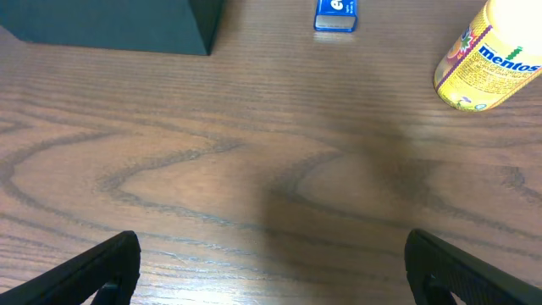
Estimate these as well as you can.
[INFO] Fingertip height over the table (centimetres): 10.4
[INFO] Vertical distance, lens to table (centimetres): 20.5
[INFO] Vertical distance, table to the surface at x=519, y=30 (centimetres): 7.8
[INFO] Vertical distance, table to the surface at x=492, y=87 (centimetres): 3.6
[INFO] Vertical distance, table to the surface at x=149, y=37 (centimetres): 2.1
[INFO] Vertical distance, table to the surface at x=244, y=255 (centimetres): 0.0
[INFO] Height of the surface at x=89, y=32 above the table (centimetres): 2.1
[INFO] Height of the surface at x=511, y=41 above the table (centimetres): 7.1
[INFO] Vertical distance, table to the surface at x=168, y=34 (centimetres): 2.5
